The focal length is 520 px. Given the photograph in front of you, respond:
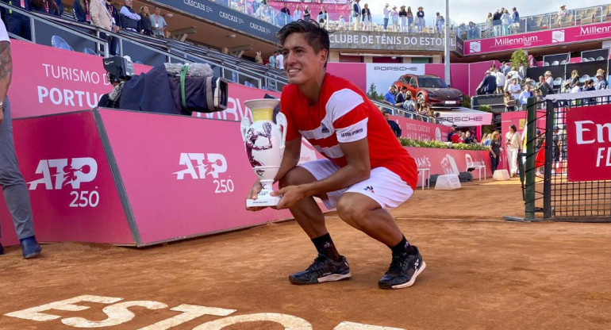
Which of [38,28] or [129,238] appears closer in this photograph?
[129,238]

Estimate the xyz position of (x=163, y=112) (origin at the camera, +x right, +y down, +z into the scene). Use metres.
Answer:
(-1.44, -0.53, 5.20)

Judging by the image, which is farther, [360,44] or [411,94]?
[360,44]

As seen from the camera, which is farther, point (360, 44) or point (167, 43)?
point (360, 44)

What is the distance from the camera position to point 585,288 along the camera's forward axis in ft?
9.00

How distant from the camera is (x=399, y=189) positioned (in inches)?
121

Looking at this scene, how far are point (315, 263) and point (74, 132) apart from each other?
2.76 meters

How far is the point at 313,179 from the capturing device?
320cm

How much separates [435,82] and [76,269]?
25.6m

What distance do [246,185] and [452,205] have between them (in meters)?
3.97

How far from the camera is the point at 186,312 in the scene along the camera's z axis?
8.16ft

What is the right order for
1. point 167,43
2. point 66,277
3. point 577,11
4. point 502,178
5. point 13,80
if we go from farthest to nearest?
point 577,11
point 502,178
point 167,43
point 13,80
point 66,277

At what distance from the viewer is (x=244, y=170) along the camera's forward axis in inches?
235

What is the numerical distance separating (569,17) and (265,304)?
38134 mm

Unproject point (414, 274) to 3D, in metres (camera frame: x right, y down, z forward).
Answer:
(0.63, 0.63, 3.00)

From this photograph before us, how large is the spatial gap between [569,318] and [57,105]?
611 centimetres

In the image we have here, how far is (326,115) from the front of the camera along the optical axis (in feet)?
9.57

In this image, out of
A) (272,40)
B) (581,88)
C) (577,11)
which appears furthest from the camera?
(577,11)

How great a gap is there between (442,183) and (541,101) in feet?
20.2

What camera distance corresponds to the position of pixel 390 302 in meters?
2.60

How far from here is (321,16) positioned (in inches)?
1146

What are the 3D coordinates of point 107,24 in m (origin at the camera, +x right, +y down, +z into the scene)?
(-3.92, -2.79, 10.20)

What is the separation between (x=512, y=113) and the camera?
73.4 feet
